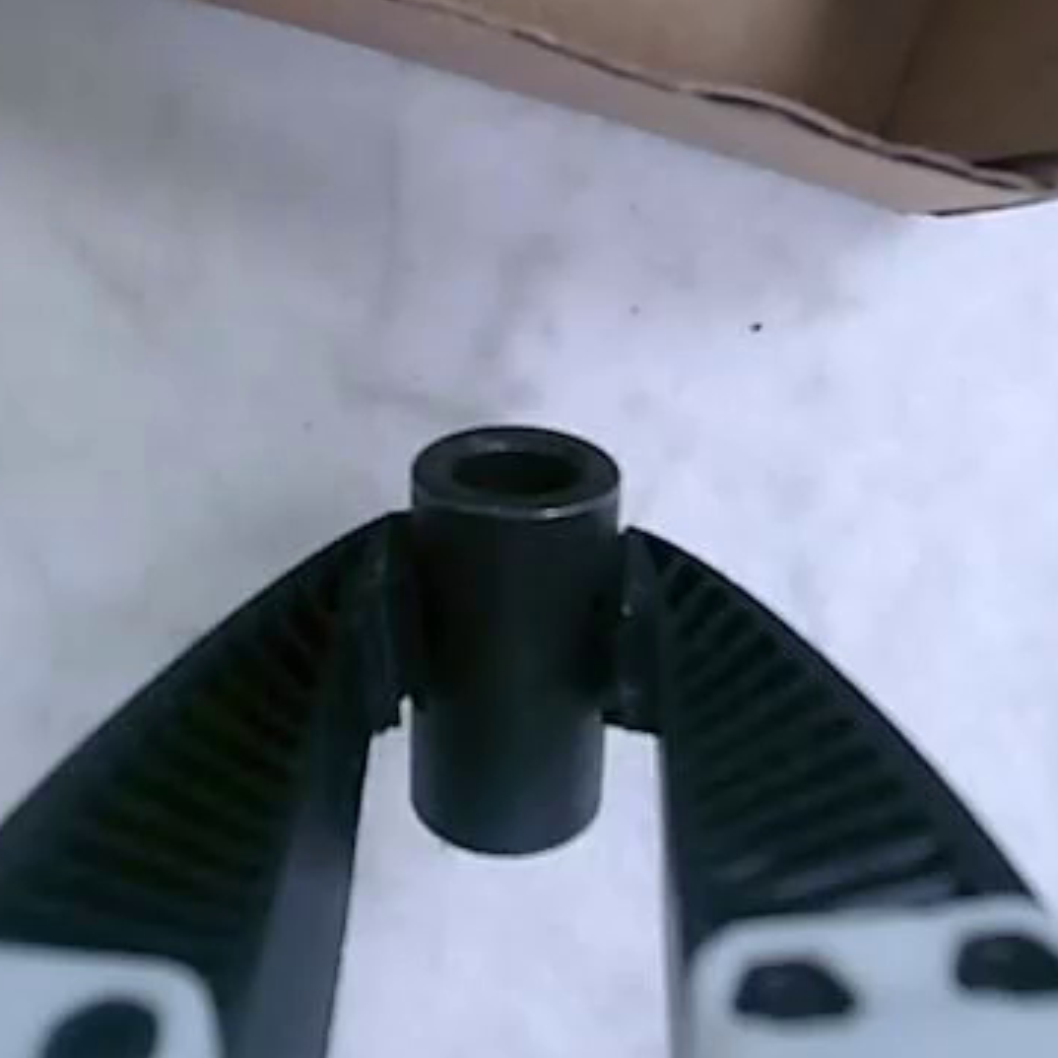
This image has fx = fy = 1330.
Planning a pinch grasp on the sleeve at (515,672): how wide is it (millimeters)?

20 mm

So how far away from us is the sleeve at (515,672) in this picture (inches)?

4.9 in

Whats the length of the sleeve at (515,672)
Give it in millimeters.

42 mm

